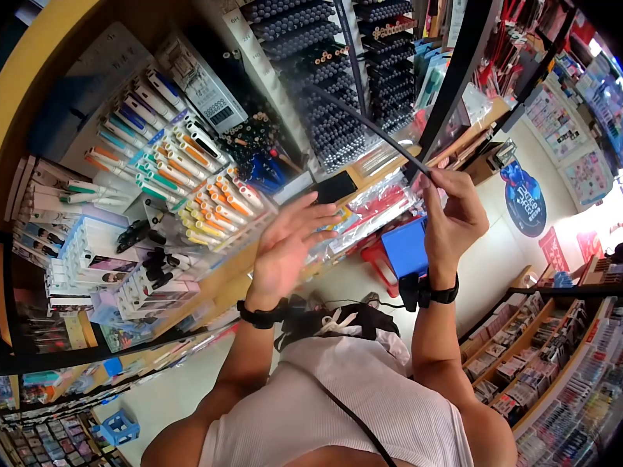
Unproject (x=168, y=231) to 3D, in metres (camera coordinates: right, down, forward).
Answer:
(-0.269, -0.007, 0.398)

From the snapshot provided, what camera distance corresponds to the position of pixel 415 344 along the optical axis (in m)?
0.368

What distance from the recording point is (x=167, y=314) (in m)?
0.471

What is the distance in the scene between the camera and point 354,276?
146.1cm

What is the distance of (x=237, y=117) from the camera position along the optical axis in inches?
11.79

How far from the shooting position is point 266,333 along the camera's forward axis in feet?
1.201

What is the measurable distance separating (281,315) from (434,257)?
254mm

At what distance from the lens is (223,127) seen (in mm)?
318

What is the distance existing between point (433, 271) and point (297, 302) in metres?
0.216

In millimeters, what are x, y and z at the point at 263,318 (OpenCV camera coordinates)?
(-76, 134, 360)

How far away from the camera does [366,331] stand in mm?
495

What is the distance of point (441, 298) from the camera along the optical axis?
0.963 feet

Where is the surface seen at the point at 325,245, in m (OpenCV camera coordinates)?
(0.038, 0.034, 0.673)

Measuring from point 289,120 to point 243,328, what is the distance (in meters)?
0.336

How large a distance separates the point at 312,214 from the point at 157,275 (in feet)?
0.982

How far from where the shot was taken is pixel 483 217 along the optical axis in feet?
0.708
